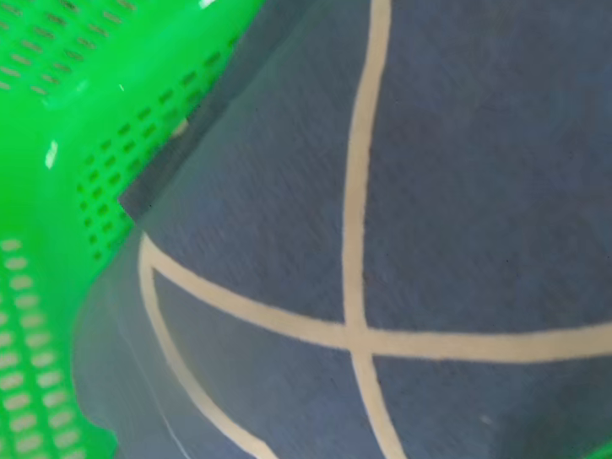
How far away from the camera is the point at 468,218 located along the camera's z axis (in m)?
0.11

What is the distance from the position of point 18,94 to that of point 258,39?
10.6 centimetres

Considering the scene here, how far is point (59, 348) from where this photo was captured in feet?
0.76

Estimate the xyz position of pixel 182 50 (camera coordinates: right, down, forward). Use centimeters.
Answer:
(-4.2, -5.8, 19.9)

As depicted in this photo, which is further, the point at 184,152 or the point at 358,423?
the point at 184,152

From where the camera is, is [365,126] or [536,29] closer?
[536,29]

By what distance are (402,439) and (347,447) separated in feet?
0.05

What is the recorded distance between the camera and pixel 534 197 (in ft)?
0.33

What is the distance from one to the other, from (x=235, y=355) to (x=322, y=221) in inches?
1.65

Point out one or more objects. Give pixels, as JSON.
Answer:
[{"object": "pillowcase", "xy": [602, 126]}]

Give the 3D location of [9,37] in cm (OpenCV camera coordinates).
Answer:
(-9.9, -6.0, 19.6)

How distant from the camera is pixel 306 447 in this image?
13.8 cm

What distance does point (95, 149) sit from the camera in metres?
0.23

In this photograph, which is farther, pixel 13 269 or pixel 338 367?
pixel 13 269

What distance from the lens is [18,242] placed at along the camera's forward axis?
23.4 centimetres

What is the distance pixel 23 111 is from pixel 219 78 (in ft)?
0.30

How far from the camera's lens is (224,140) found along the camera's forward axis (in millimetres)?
143

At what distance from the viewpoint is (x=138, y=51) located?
0.674ft
